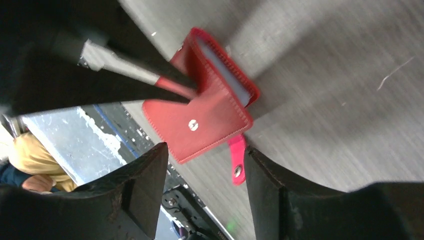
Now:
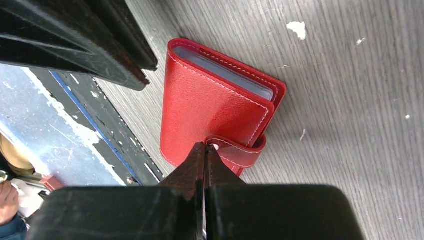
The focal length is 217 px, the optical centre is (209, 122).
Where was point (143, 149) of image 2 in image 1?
[147, 137]
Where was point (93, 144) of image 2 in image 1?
[118, 151]
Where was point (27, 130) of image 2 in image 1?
[81, 162]
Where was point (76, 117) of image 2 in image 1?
[103, 127]
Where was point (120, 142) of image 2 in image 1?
[133, 139]
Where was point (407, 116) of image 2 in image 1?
out of view
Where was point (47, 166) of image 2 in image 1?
hidden
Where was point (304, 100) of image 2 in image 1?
[212, 20]
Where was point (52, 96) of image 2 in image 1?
[86, 114]
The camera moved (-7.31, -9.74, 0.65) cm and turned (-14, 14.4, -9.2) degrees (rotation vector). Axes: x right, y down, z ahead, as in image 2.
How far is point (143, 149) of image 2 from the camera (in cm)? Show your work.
Same point in image 1: (147, 137)
Lens distortion: small
Without the rotation = (147, 137) rotated by (14, -14.4, 9.2) degrees = (83, 66)
Disparity in y = 66 - 149 = -83 px
Pixels from centre = 66 - 122 = -56 px
Depth = (focal length × move down - pixels from centre × move ahead) / disparity = (217 × (-9.74) - (-56) × 0.65) / (-83) = (-2113.58 - (-36.4)) / (-83) = -2077.18 / (-83) = 25.0 cm
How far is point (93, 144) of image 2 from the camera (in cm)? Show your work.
Same point in image 1: (118, 151)
Lens distortion: small
Without the rotation = (118, 151) rotated by (14, -14.4, 9.2) degrees = (44, 76)
Disparity in y = 76 - 144 = -68 px
Pixels from centre = 76 - 122 = -46 px
Depth = (focal length × move down - pixels from centre × move ahead) / disparity = (217 × (-9.74) - (-46) × 0.65) / (-68) = (-2113.58 - (-29.9)) / (-68) = -2083.68 / (-68) = 30.6 cm
